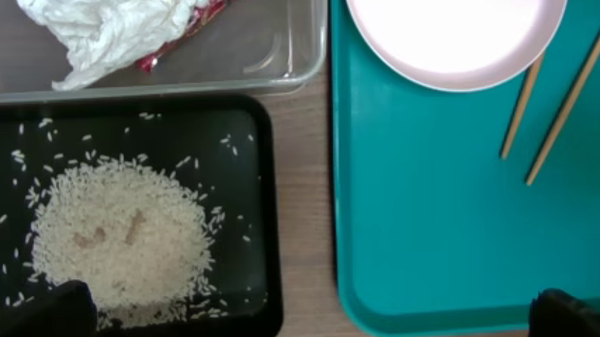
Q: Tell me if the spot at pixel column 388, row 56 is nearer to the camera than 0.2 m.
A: No.
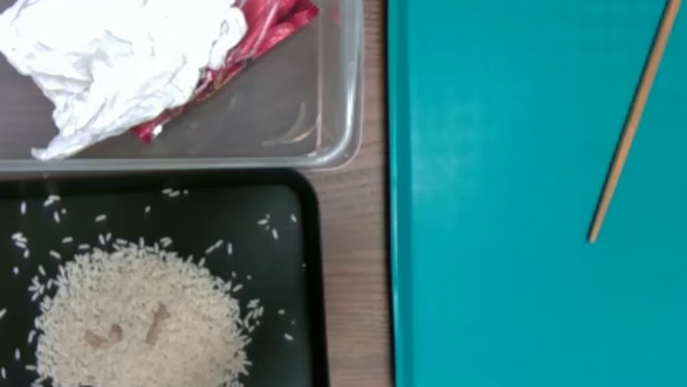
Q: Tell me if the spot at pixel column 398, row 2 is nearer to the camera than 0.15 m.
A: No.
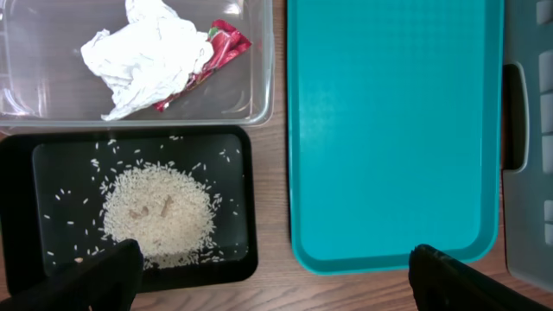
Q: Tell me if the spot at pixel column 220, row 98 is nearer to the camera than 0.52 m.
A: Yes.
